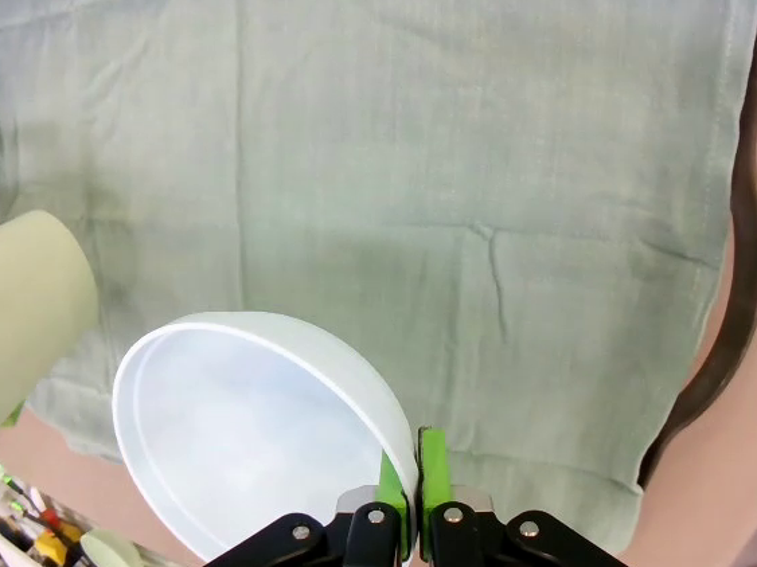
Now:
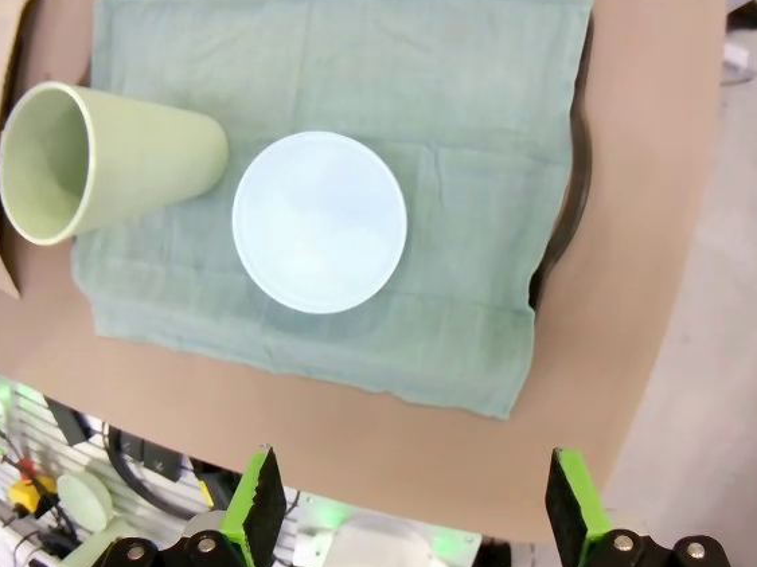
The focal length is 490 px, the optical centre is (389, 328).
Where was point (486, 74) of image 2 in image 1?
[578, 93]
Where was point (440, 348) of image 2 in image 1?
hidden
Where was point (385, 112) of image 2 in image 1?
[393, 171]
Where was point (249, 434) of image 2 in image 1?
hidden
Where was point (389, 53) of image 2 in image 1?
[389, 57]
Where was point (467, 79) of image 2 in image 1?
[543, 105]
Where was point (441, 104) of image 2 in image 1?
[497, 153]
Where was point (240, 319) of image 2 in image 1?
hidden
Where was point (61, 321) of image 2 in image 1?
[34, 417]
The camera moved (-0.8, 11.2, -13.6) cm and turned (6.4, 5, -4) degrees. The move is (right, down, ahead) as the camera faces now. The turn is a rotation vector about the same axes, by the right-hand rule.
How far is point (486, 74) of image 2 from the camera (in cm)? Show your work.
Same point in image 1: (578, 93)
Lens distortion: too large to triangulate
Estimated depth ≈ 29.8 cm
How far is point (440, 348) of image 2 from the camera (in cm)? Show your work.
Same point in image 1: hidden, so can't triangulate
Estimated depth ≈ 36.6 cm
